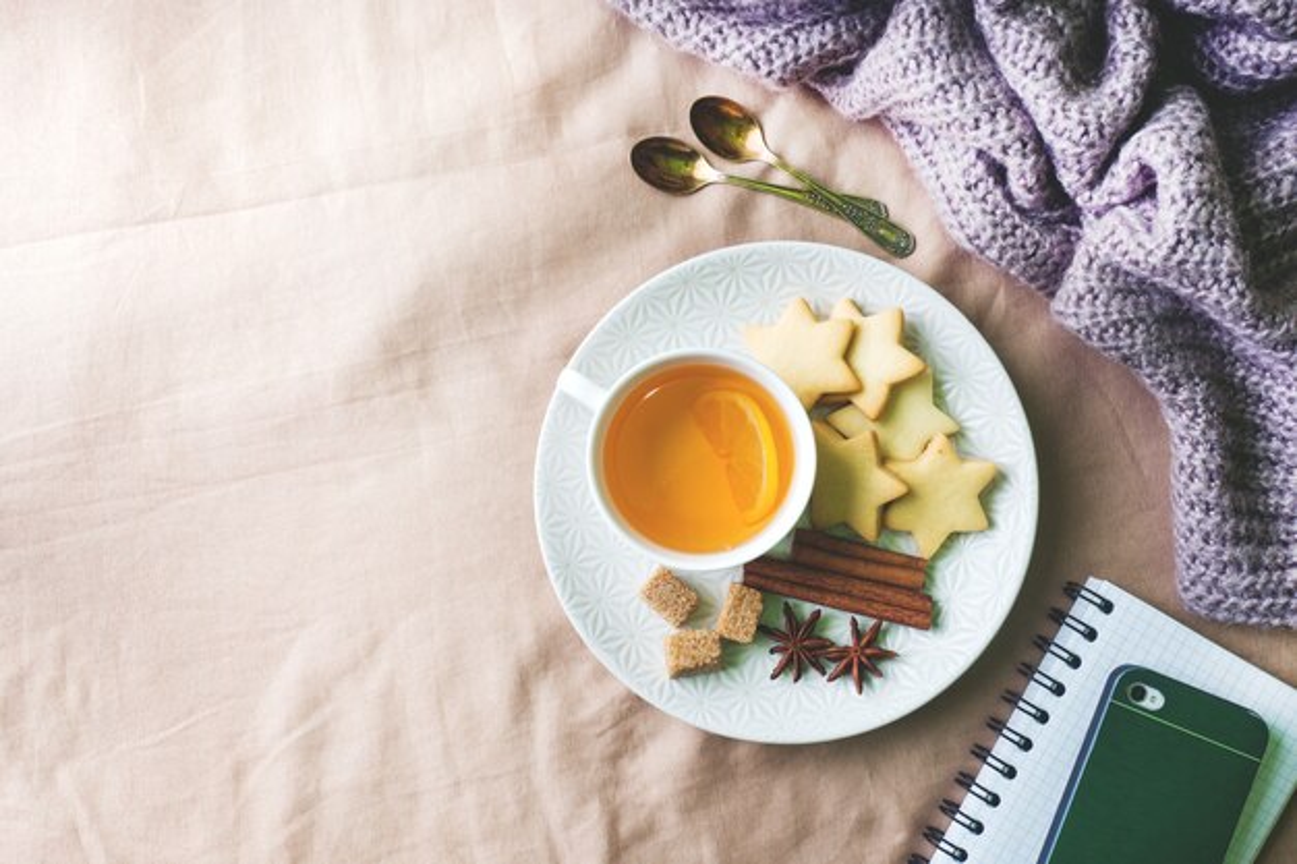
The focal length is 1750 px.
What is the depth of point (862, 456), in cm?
69.9
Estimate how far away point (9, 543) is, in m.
0.734
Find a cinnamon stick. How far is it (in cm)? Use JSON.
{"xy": [840, 601], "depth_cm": 70.6}
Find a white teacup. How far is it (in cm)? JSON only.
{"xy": [751, 373], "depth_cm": 68.4}
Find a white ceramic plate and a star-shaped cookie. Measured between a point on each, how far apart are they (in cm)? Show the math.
White ceramic plate: pixel (746, 670), depth ≈ 70.3 cm
Star-shaped cookie: pixel (939, 496), depth ≈ 69.6 cm
Offset across the image ≈ 10.3 cm
Depth offset = 70.3 − 69.6 = 0.7 cm
Total distance = √(offset across the image² + depth offset²) = √(10.3² + 0.7²) = 10.3 cm
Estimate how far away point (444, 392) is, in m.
0.735
